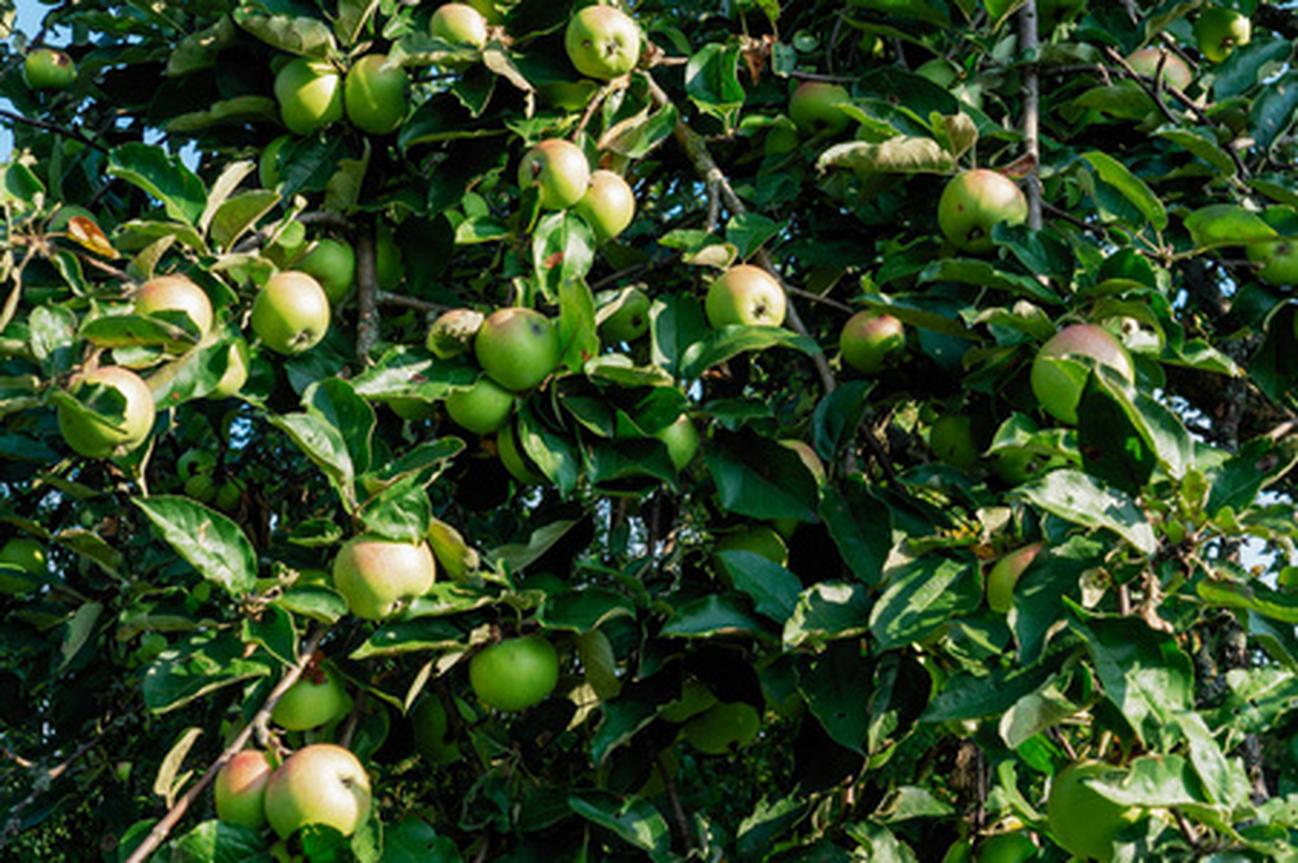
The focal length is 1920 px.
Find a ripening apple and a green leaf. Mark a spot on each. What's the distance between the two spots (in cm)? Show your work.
Ripening apple: at (318, 792), depth ≈ 124.3 cm
Green leaf: at (1092, 507), depth ≈ 110.0 cm
Offset across the image ≈ 50.7 cm
Depth offset = 124.3 - 110.0 = 14.3 cm
Straight-line distance = sqrt(offset across the image^2 + depth offset^2) = sqrt(50.7^2 + 14.3^2) = 52.7 cm
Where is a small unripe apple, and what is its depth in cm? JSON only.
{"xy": [979, 208], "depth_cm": 143.7}
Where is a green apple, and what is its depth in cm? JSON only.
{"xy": [381, 576], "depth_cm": 126.2}
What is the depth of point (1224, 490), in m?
1.149
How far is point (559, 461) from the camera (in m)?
1.340
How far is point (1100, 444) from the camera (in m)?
1.144
